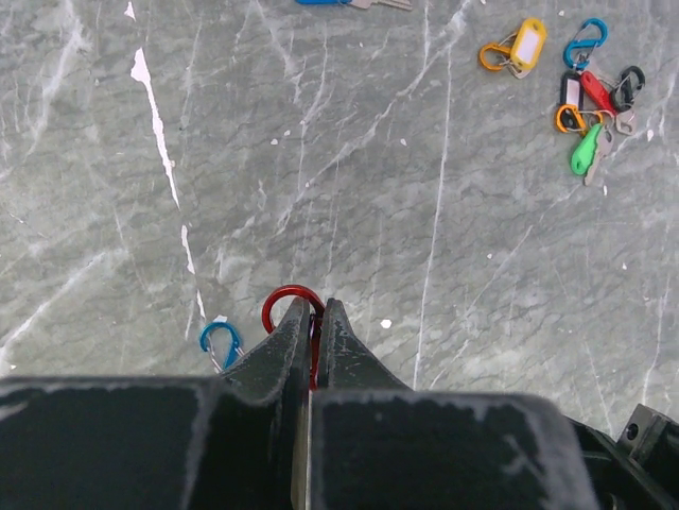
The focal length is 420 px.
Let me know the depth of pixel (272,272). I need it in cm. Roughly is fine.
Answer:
27 centimeters
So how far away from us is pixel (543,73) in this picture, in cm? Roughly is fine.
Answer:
34 centimeters
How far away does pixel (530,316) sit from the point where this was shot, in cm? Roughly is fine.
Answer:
32 centimeters
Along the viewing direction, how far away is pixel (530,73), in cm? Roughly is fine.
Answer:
34 centimeters
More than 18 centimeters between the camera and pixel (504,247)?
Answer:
Yes
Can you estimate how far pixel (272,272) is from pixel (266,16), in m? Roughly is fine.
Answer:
0.17 meters
